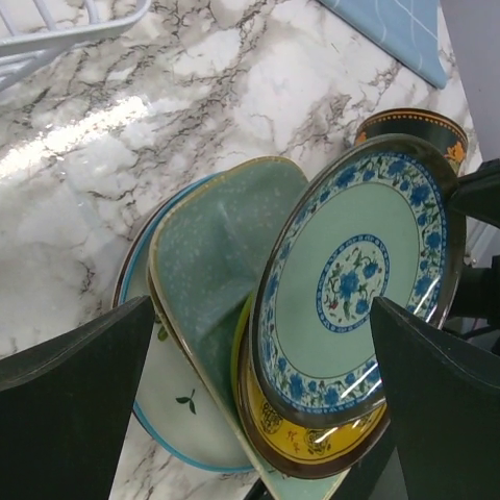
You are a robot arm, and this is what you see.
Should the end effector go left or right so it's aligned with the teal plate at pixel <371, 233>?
right
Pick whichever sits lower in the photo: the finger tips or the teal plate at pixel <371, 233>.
the finger tips
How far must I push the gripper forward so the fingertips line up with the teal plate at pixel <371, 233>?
6.1 centimeters
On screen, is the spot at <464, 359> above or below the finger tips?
below
